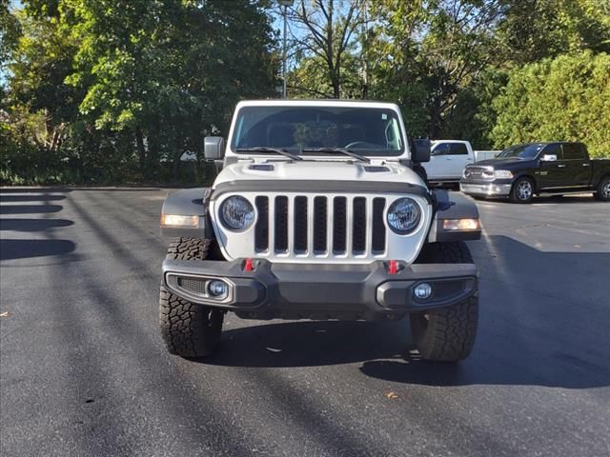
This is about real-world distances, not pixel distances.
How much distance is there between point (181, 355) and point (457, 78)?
24.2 metres

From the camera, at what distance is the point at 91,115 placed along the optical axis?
2091 cm

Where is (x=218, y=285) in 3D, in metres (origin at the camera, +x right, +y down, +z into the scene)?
(-0.51, 0.33, 3.28)

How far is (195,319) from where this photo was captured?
376 centimetres

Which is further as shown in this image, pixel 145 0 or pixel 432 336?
pixel 145 0

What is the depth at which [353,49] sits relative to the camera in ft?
83.6

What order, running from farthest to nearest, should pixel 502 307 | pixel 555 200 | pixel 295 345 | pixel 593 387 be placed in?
1. pixel 555 200
2. pixel 502 307
3. pixel 295 345
4. pixel 593 387

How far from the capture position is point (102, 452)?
2.91m

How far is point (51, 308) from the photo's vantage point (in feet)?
17.8

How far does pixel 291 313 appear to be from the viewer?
343 centimetres

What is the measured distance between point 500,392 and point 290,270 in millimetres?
1634

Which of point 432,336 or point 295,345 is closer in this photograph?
point 432,336

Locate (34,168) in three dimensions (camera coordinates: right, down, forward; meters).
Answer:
(-10.61, -2.34, 21.91)

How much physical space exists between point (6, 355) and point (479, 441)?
11.3 ft

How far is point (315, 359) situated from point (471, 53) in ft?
74.0

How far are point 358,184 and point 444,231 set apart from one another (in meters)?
0.61

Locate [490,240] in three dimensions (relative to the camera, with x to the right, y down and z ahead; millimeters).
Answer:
(3122, 201, 9398)

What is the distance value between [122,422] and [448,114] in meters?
24.8

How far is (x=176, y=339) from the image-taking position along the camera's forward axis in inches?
151

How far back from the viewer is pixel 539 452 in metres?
2.92

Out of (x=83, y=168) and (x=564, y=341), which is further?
(x=83, y=168)

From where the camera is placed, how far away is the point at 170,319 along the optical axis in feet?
12.3

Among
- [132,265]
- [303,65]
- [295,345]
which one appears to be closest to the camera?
[295,345]
